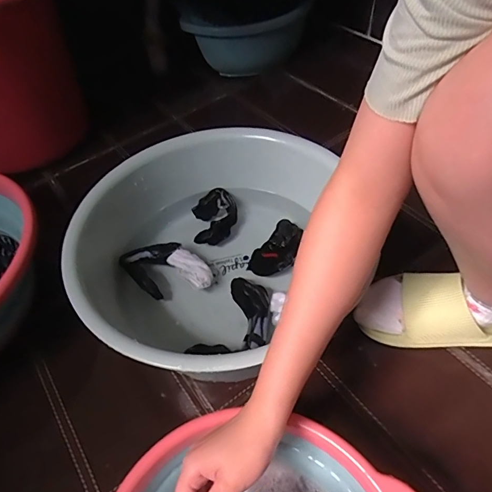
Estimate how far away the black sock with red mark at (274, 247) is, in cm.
60.2
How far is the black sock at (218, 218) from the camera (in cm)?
66.0
